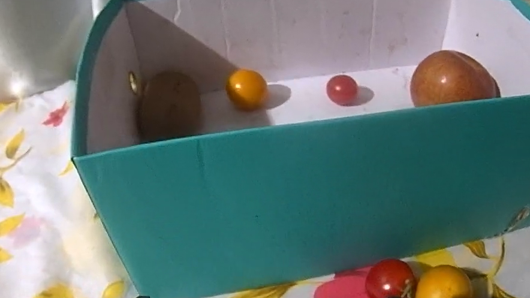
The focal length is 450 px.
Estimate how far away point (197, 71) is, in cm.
36.6
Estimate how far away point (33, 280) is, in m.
0.253
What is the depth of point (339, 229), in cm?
21.8
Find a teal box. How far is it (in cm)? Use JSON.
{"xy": [342, 194], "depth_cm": 19.9}
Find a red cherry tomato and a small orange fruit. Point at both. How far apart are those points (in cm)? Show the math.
Red cherry tomato: pixel (390, 279), depth ≈ 21.8 cm
Small orange fruit: pixel (444, 292), depth ≈ 20.5 cm
Gap across the image ≈ 2.5 cm
Depth gap = 21.8 - 20.5 = 1.3 cm
Straight-line distance = sqrt(gap across the image^2 + depth gap^2) = sqrt(2.5^2 + 1.3^2) = 2.8 cm
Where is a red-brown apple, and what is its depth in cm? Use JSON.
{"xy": [453, 80], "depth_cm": 29.4}
